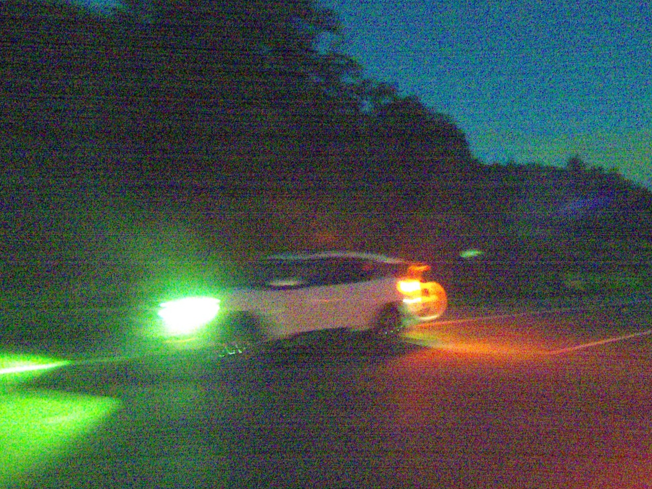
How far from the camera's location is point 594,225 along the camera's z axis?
1606 inches

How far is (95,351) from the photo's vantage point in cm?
834

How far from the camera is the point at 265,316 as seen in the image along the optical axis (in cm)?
692

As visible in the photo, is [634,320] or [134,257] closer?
[634,320]

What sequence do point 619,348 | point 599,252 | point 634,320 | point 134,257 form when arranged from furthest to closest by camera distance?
point 599,252 → point 134,257 → point 634,320 → point 619,348

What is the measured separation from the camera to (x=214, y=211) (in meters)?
20.0

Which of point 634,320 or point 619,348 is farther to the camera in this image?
point 634,320

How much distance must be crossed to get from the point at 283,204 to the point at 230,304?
17.4 m

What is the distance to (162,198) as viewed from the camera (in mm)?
19453

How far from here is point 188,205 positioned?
19816mm

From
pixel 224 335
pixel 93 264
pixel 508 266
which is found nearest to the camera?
pixel 224 335

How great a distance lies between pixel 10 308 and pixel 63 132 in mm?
13575

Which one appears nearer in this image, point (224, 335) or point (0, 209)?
point (224, 335)

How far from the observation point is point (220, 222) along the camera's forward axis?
61.6ft

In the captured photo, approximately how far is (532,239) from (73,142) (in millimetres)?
24856

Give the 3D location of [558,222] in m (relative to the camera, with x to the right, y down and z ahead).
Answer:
(19.64, -1.80, 41.06)

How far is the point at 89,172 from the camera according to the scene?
18.4 m

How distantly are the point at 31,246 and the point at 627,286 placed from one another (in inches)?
1069

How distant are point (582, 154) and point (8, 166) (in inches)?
2494

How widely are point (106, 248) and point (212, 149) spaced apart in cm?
1546

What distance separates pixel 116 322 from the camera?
11249 millimetres

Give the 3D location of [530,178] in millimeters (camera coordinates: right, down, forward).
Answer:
(22272, -6913, 53413)

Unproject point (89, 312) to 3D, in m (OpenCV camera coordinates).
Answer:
(-5.25, 1.47, 11.68)
